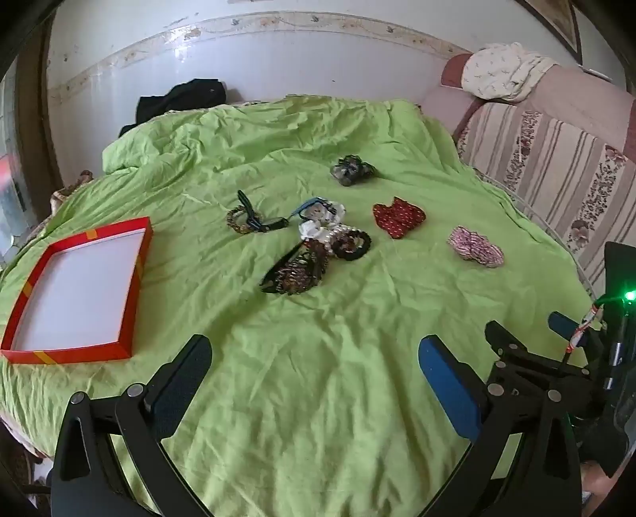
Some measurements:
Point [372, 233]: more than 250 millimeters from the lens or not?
yep

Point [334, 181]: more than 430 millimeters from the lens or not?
yep

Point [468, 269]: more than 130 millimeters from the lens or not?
yep

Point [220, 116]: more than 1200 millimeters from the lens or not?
nope

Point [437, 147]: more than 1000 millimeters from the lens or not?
nope

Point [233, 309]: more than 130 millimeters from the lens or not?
yep

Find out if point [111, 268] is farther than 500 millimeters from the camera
nope

